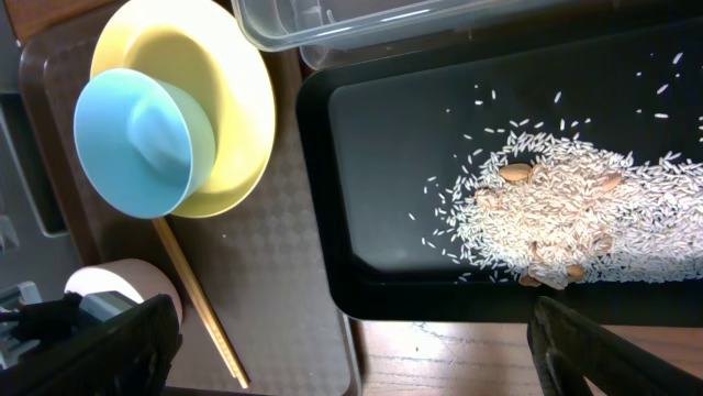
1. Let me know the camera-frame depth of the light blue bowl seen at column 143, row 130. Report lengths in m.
0.331 m.
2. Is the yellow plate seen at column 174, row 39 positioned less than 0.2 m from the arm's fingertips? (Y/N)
N.
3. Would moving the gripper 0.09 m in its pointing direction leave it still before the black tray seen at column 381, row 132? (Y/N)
Y.
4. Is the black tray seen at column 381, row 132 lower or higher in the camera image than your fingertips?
Higher.
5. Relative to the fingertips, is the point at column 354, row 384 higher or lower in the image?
Lower.
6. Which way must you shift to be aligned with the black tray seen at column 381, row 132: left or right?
Right.
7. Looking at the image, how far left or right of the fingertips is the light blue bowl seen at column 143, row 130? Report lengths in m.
Left by 0.194 m.
